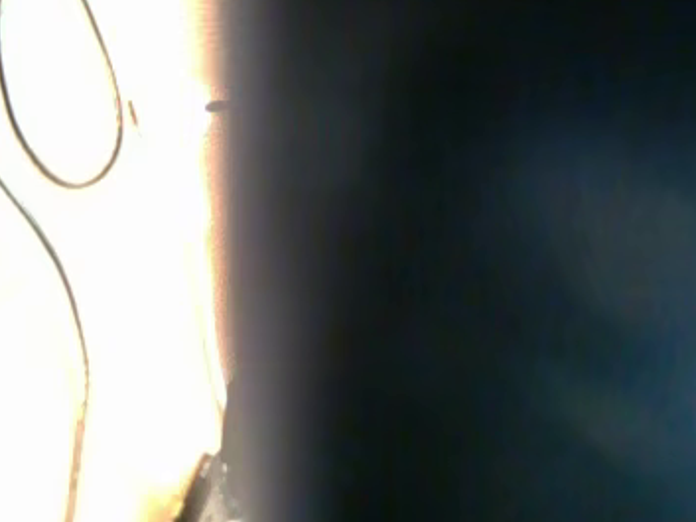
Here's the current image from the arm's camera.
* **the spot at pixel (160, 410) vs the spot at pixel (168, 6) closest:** spot at pixel (160, 410)
